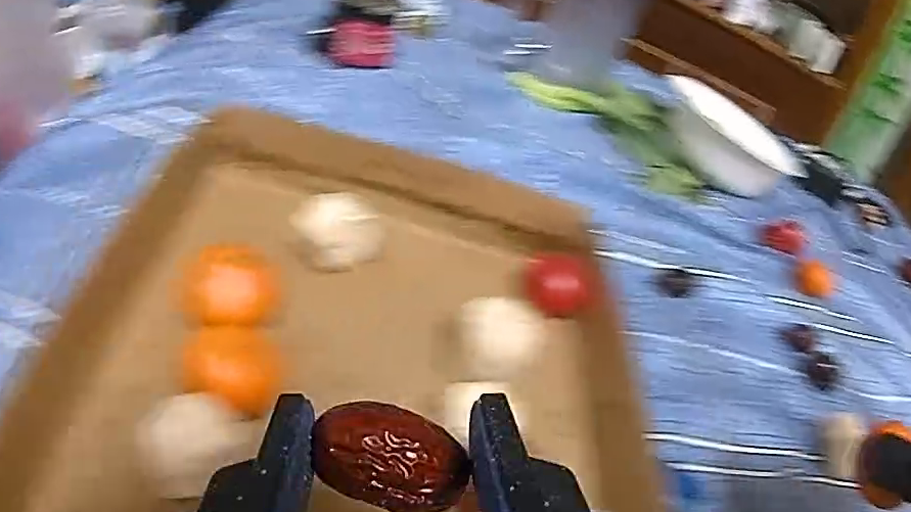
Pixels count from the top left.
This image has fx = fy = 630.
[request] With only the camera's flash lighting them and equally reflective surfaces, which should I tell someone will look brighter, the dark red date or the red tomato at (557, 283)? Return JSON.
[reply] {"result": "the dark red date"}
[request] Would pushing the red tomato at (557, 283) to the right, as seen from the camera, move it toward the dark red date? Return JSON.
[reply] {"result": "no"}
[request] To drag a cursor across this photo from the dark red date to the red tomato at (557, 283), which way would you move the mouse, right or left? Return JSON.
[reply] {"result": "right"}
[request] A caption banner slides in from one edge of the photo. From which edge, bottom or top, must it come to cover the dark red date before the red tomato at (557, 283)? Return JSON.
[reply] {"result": "bottom"}
